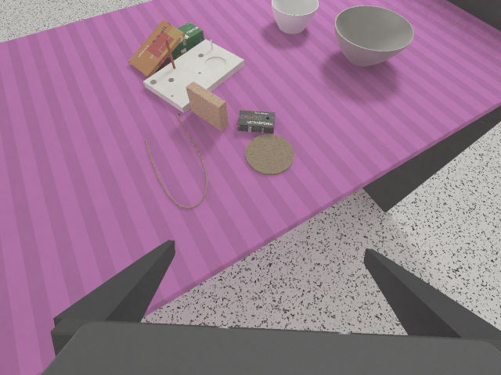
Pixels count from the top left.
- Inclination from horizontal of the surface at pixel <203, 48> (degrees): 0 deg
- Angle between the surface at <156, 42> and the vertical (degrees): 69 deg
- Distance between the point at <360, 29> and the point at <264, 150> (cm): 40 centimeters
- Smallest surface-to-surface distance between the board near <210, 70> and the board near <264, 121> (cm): 9 centimeters
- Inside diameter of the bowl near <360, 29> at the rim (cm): 16 centimeters
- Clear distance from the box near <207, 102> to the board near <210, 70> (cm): 1 centimeter
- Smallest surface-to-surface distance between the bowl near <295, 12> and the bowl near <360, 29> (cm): 6 centimeters
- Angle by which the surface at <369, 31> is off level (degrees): 50 deg
